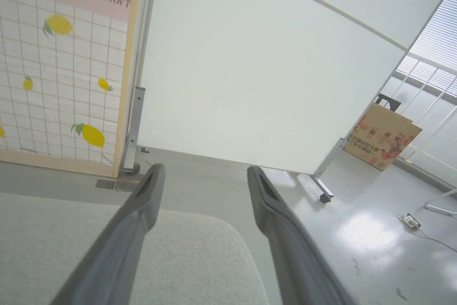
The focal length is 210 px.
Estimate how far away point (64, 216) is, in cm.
34.9
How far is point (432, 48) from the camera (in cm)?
198.5
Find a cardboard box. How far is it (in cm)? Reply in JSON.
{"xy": [383, 137], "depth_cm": 189.7}
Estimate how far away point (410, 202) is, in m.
1.617
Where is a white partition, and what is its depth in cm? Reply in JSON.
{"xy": [258, 85], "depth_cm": 94.9}
